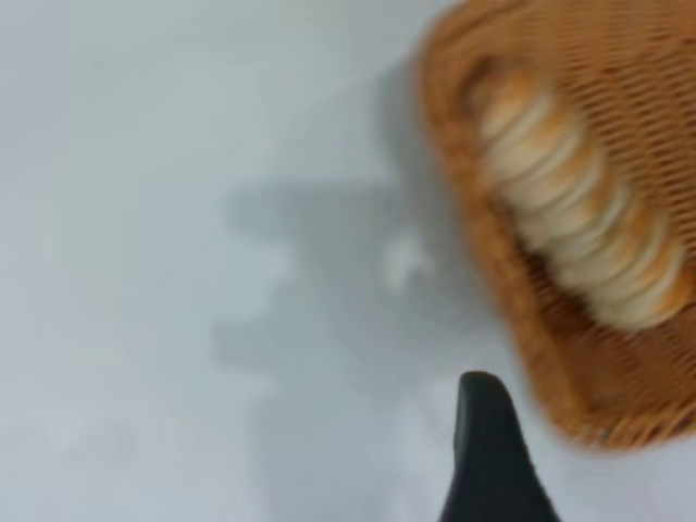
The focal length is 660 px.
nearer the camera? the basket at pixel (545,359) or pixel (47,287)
basket at pixel (545,359)
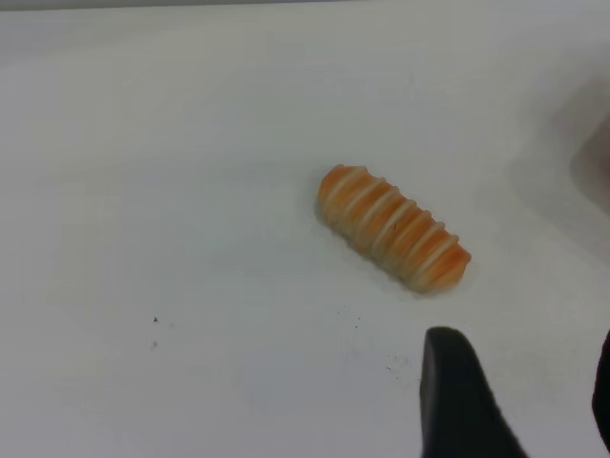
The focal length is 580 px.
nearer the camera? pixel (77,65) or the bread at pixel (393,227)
bread at pixel (393,227)
